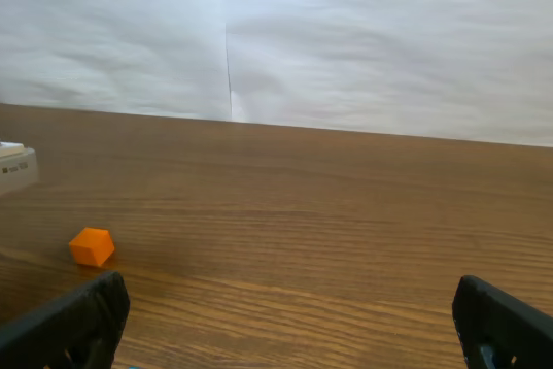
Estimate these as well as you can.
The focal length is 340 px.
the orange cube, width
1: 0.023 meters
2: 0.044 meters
2
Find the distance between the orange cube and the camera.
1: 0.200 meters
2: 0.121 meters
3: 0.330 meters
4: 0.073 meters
3
